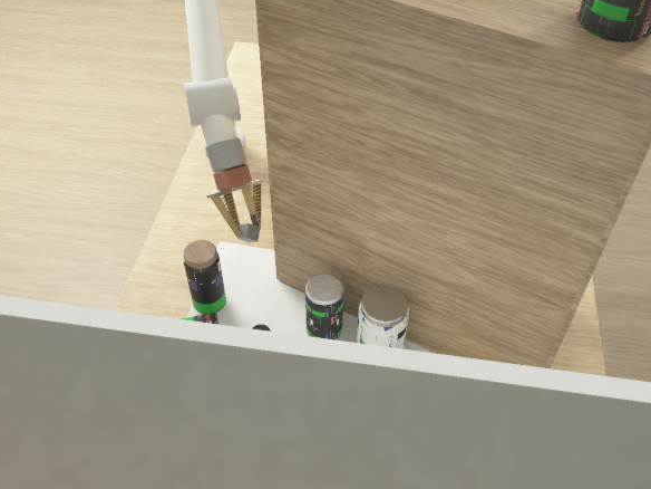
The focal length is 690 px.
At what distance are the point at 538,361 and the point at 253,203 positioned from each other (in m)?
0.548

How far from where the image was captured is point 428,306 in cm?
115.7

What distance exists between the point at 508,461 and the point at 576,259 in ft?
1.146

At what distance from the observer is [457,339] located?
1.178 meters

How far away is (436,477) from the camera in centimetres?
72.9

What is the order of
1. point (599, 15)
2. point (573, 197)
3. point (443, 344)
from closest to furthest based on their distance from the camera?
point (599, 15) < point (573, 197) < point (443, 344)

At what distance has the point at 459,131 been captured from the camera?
884 mm

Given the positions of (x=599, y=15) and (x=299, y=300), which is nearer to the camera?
(x=599, y=15)

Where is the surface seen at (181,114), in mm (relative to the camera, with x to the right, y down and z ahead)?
(-574, -517, 2764)

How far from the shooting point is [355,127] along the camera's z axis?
0.974m

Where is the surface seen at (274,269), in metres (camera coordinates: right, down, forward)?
(-0.100, 0.049, 1.367)

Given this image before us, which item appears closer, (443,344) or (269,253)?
(443,344)

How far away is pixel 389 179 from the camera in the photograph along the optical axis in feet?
3.302

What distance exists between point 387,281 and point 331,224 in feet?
0.447

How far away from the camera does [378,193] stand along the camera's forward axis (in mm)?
1039

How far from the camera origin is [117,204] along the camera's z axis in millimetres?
2422

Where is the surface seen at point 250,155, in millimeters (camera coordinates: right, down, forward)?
(-173, -204, 1596)

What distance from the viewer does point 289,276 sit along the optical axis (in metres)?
1.315

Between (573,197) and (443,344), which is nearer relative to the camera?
(573,197)

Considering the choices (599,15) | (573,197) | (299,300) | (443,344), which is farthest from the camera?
(299,300)

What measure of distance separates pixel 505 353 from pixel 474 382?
578 millimetres

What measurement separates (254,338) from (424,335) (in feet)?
2.161

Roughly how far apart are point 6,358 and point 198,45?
2.312 feet
